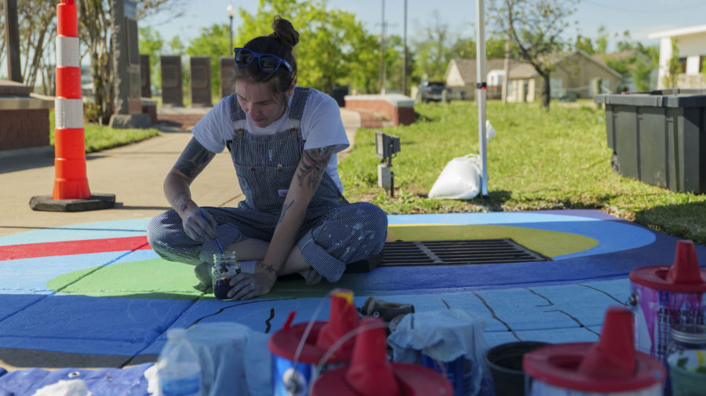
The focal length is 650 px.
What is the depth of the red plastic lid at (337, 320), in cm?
148.0
